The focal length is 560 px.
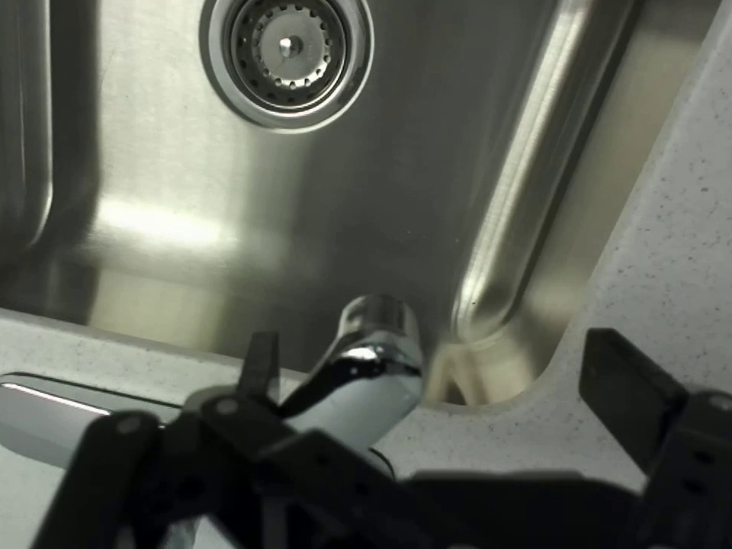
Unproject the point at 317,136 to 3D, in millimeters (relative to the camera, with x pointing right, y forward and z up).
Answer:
(-37, 418, 103)

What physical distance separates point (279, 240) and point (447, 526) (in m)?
0.383

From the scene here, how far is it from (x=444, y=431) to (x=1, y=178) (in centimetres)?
35.8

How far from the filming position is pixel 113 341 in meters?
0.310

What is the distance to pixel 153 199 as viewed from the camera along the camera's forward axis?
1.424 feet

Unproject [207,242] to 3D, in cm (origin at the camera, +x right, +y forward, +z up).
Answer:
(-12.9, 44.3, 2.6)

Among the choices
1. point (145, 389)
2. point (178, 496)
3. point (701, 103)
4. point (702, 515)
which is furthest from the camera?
point (145, 389)

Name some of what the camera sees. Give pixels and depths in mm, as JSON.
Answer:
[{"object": "rectangular stainless-steel sink", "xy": [173, 153], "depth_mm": 421}, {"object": "round metal drain", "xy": [292, 49], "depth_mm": 408}]

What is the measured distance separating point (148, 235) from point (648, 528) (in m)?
0.426

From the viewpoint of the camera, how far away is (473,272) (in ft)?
1.437

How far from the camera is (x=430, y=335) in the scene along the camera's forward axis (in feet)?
1.460

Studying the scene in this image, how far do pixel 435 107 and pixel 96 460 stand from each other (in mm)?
361

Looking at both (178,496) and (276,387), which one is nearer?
(178,496)

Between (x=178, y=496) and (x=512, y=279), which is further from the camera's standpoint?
(x=512, y=279)

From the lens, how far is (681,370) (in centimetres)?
31.6

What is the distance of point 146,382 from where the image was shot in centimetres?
32.1

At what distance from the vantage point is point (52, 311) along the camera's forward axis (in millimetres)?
332

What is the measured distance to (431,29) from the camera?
15.25 inches
